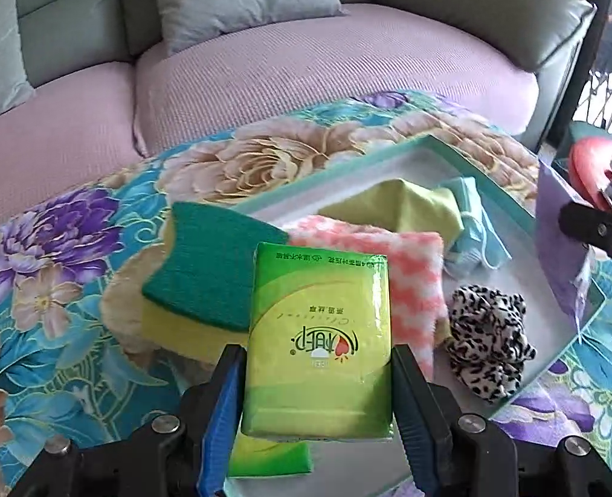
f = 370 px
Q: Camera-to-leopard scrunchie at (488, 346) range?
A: ~20.1 cm
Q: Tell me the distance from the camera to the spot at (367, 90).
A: ~50.5 cm
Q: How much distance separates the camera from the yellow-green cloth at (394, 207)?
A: ~27.9 cm
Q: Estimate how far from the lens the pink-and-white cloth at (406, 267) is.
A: ~19.8 cm
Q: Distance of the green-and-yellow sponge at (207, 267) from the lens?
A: ~17.1 cm
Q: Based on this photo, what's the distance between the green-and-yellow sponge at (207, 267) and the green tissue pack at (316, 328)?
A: ~7.9 cm
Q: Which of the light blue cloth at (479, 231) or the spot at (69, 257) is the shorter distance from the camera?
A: the light blue cloth at (479, 231)
